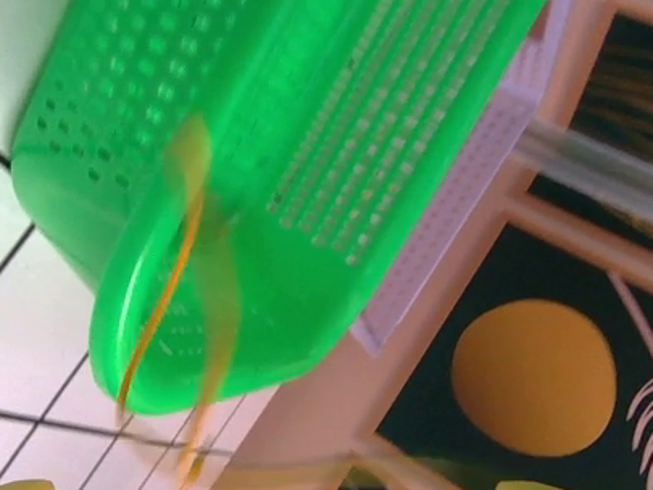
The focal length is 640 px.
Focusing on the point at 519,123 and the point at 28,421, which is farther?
the point at 519,123

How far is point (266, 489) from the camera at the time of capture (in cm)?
73.1

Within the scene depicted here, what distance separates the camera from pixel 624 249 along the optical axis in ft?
2.57

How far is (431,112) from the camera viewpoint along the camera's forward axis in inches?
15.49

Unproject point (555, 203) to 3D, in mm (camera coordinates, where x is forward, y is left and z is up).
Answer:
(814, -279, 49)

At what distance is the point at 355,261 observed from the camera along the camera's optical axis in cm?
39.7

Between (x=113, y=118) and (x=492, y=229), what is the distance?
26.65 inches

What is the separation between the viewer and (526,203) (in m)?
0.82

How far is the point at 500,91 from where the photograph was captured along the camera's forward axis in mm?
718

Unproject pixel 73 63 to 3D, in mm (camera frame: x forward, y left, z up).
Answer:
(208, 84, 61)

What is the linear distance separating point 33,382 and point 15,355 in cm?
2.8

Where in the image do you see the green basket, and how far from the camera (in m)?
(282, 79), 0.370 m

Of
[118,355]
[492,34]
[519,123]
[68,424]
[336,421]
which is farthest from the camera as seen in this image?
[336,421]

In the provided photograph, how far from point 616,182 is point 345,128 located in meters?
0.51

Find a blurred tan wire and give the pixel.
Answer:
(218, 308)

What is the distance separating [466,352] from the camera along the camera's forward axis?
765 mm

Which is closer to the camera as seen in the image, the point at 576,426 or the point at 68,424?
the point at 68,424

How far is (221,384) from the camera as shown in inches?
10.15

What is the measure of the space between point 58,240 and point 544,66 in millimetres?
565
